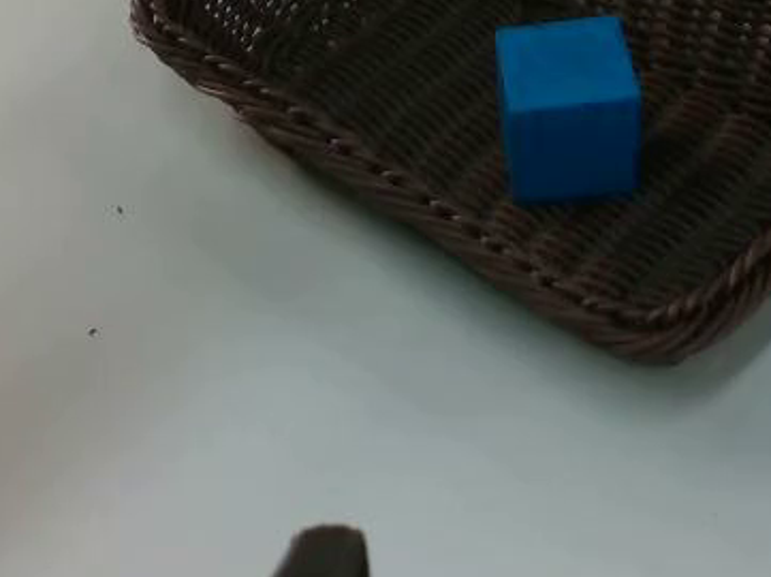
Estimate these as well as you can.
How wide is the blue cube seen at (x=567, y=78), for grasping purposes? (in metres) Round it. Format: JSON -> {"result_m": 0.05}
